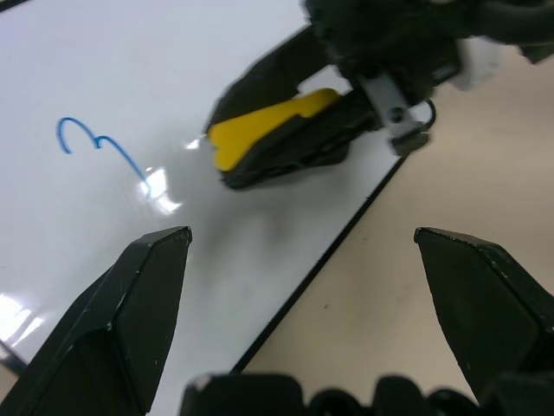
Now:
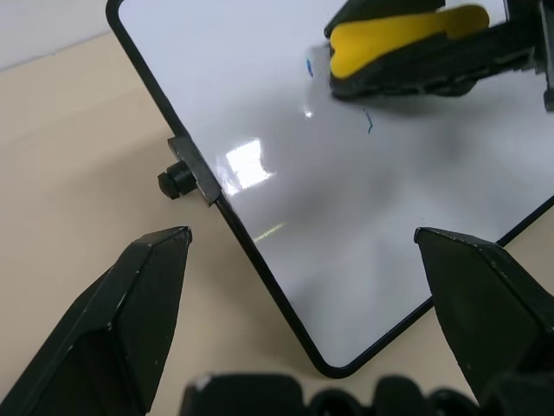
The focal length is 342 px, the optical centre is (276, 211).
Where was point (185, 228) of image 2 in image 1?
on the gripper
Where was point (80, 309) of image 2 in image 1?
on the gripper
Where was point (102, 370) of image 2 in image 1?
on the gripper
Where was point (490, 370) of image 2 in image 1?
on the gripper
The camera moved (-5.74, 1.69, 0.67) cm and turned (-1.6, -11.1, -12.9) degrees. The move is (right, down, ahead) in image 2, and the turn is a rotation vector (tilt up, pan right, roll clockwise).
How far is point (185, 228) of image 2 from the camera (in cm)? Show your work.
Same point in image 1: it moves with the camera, so can't triangulate
Estimated depth ≈ 10.3 cm
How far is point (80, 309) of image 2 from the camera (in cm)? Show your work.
Same point in image 1: it moves with the camera, so can't triangulate
Estimated depth ≈ 6.2 cm
